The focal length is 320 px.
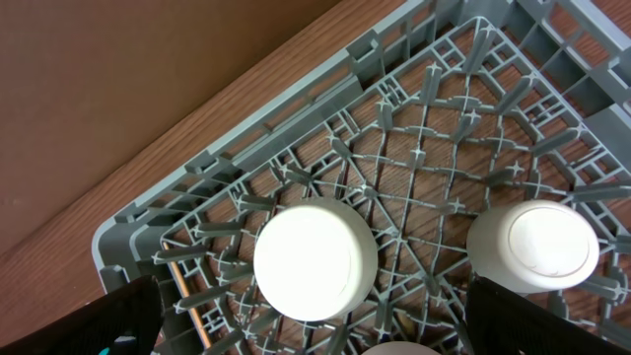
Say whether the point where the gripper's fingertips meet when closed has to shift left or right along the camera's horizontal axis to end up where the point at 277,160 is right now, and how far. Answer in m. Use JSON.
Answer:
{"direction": "left", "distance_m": 0.042}

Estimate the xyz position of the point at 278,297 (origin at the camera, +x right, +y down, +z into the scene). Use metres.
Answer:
(-0.029, 0.104, 0.274)

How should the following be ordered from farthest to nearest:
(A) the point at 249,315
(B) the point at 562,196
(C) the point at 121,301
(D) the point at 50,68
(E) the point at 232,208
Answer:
(E) the point at 232,208 → (A) the point at 249,315 → (B) the point at 562,196 → (D) the point at 50,68 → (C) the point at 121,301

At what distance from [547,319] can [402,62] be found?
0.339 meters

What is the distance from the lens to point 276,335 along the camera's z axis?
0.363 m

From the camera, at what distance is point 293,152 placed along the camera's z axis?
0.384m

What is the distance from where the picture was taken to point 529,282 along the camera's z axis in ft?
0.687

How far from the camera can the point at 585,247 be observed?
0.200m

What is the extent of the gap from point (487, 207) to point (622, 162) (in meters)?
0.123

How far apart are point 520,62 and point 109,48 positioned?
407 mm

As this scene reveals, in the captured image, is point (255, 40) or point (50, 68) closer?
point (50, 68)

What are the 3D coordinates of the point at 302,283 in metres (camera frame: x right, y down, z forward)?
(-0.009, 0.090, 0.270)

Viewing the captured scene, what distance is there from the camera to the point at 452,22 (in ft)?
1.163

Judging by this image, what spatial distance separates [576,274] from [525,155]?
0.154 metres

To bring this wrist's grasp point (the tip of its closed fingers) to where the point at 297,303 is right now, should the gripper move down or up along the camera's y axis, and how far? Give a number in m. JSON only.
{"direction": "down", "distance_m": 0.072}

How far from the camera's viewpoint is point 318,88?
12.40 inches

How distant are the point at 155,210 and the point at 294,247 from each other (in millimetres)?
172

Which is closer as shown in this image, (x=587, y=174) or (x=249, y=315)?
(x=587, y=174)

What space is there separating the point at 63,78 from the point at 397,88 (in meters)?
0.334

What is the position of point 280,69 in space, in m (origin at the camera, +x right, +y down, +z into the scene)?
(-0.041, -0.137, 0.411)

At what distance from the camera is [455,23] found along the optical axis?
1.150 ft

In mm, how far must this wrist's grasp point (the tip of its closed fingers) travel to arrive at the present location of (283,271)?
188

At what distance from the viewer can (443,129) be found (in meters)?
0.345

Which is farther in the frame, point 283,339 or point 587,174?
point 283,339

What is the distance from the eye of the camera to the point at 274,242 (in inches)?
11.05

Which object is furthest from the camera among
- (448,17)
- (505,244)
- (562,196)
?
(448,17)

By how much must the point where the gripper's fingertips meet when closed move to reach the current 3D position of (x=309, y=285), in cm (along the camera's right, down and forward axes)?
(-0.3, 5.7, 17.3)
